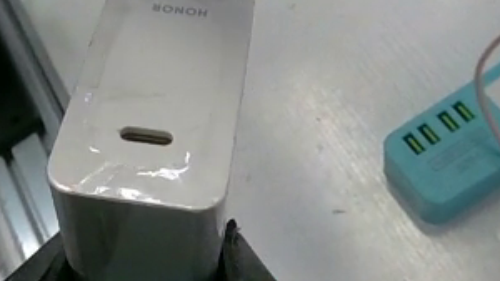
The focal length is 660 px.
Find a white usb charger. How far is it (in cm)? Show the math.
Location: (150, 123)
Endpoints: (53, 147), (230, 170)
Span in pixels = √((230 - 53)² + (170 - 147)²) = 178 px
Physical span ≈ 2.8 cm
Distance = focal length · physical span / span in pixels = 660 · 2.8 / 178 = 10.4 cm
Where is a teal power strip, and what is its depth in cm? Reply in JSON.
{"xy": [440, 168], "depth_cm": 33.7}
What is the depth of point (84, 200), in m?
0.101
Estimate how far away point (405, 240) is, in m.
0.359
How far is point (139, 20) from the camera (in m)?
0.121
